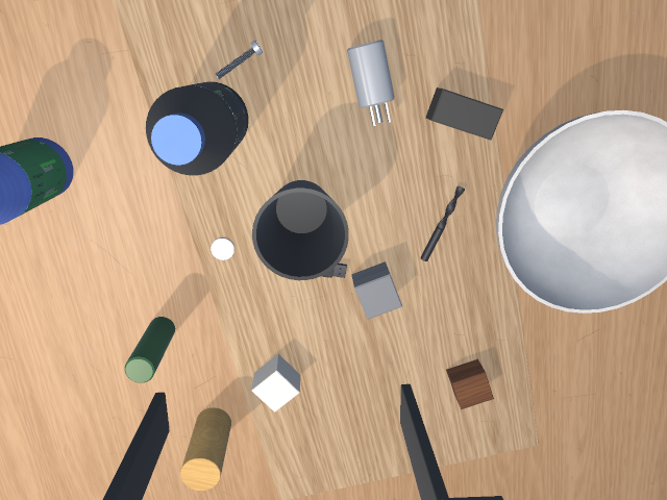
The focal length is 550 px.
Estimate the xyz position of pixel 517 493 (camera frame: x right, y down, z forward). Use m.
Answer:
(0.202, 0.267, 0.606)

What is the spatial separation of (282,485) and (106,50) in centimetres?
45.7

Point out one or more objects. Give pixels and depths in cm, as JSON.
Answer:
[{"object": "cylinder", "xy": [150, 350], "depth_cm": 45.9}, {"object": "coin", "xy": [222, 248], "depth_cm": 49.6}, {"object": "plug", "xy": [371, 77], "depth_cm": 42.9}, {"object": "bottle", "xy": [196, 127], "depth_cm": 32.9}, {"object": "bolt", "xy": [240, 59], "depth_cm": 43.9}, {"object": "cup", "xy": [300, 231], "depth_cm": 49.2}]

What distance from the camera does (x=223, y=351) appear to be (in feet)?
1.750

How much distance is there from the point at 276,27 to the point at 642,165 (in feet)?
1.079

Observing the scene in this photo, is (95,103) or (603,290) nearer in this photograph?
(95,103)

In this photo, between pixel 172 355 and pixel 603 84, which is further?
pixel 172 355

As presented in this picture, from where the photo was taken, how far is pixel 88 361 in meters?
0.530

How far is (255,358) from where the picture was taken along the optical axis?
0.536m

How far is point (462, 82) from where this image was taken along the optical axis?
461 millimetres

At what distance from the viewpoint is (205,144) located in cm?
35.0

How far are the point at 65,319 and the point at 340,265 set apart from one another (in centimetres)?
26.5

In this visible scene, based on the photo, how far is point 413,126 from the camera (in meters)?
0.471

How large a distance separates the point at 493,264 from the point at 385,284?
11.1 cm

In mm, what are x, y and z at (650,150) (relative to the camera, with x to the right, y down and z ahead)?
(263, -83, 460)

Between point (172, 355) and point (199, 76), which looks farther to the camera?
point (172, 355)

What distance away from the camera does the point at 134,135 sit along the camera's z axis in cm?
46.4

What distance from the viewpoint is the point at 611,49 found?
0.460 m
